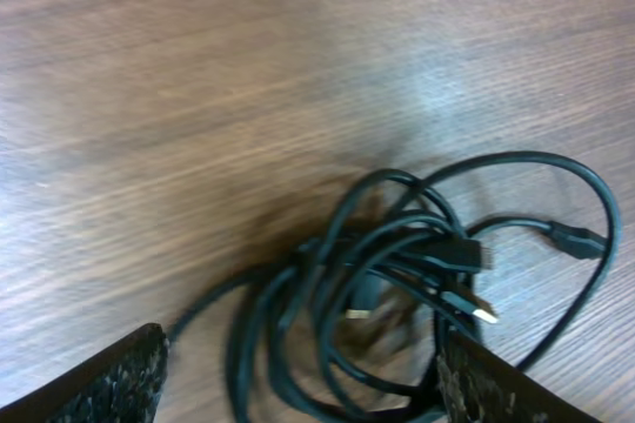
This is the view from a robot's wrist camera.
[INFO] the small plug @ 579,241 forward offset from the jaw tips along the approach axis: 0.131 m
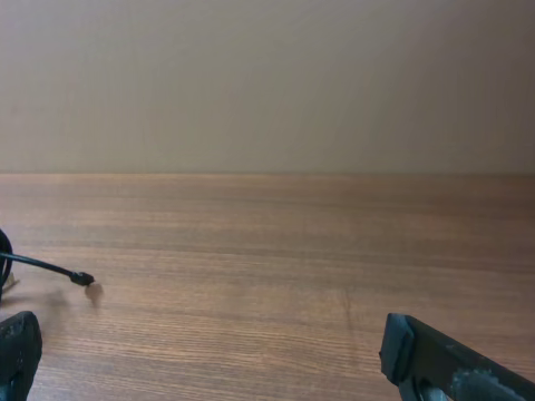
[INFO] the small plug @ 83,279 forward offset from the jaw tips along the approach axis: 0.238 m
